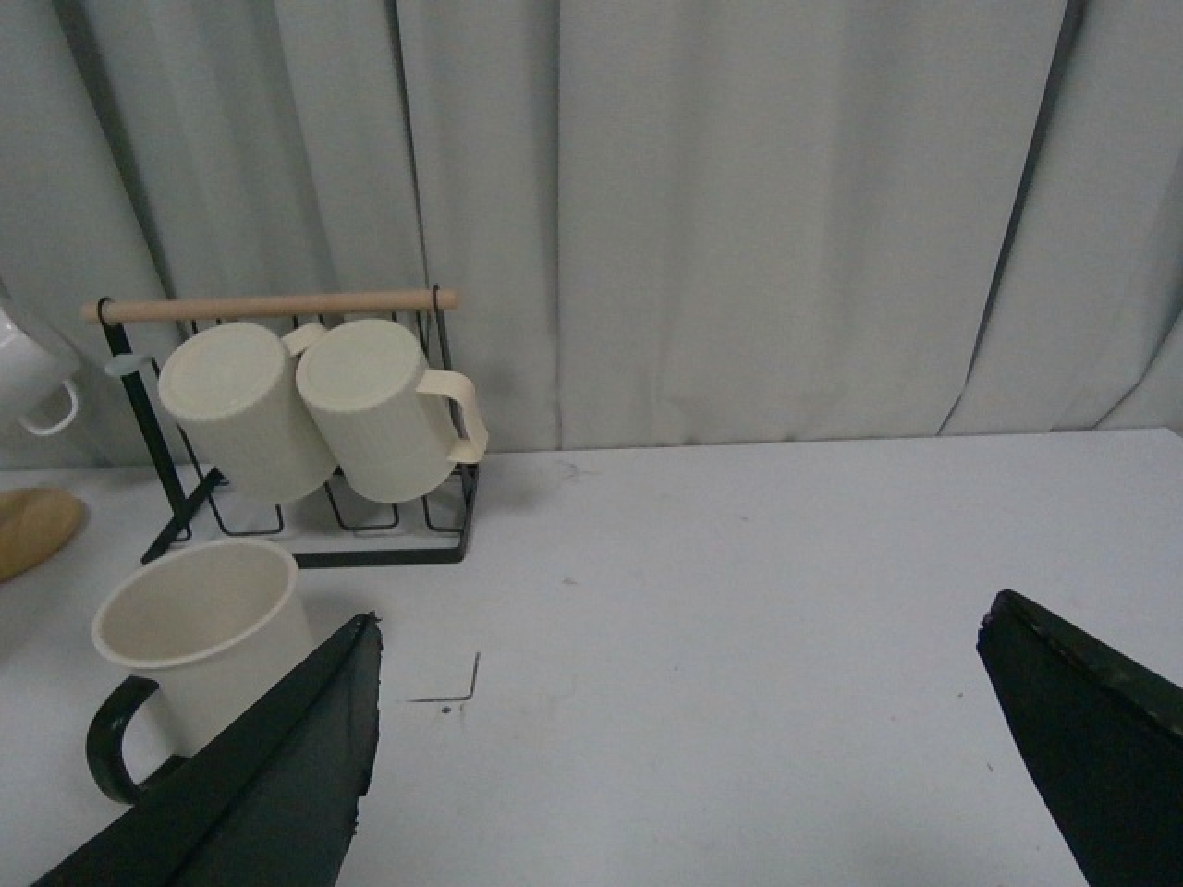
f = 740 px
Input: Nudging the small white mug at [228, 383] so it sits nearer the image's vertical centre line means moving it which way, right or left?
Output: right
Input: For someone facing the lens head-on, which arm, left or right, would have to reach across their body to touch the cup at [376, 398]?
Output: left
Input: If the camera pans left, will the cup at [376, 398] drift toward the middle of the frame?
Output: yes
